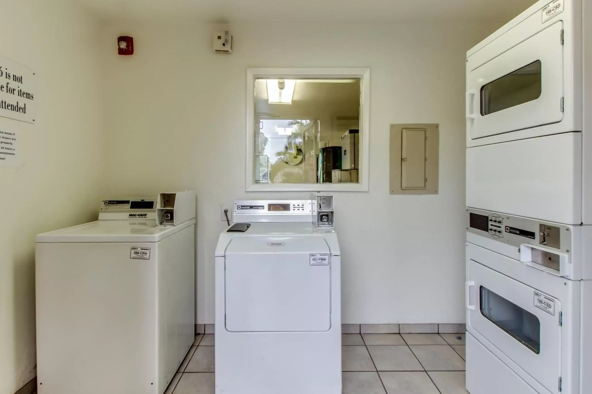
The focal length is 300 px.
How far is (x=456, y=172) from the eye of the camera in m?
2.48

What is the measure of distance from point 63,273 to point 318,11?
236cm

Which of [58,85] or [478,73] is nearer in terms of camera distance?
[478,73]

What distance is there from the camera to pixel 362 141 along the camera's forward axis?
2477mm

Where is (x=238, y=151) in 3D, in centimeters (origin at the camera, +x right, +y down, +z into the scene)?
(-47, -37, 247)

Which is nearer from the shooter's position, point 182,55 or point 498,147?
point 498,147

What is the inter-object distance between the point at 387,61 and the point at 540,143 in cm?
151

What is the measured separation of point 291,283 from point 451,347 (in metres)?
1.54

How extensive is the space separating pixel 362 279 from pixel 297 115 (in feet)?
4.92

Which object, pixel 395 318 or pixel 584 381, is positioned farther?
pixel 395 318

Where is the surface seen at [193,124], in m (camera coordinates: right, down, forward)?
(-0.83, -0.58, 2.46)

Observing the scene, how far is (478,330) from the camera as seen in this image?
1677mm

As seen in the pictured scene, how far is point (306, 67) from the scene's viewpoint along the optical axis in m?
2.43

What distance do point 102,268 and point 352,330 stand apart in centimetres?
188

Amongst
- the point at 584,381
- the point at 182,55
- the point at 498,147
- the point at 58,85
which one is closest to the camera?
the point at 584,381

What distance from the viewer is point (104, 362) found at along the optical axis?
1.64m

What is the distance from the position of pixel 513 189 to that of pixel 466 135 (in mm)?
446

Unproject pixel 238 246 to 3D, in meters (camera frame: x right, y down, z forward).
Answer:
(-0.32, 0.27, 1.68)

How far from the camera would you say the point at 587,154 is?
1113mm

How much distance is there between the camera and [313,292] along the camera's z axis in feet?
5.27

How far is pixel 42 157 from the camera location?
186cm

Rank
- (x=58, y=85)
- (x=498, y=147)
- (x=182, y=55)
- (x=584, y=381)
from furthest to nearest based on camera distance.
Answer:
(x=182, y=55) → (x=58, y=85) → (x=498, y=147) → (x=584, y=381)

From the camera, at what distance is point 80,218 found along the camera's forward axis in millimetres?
2198
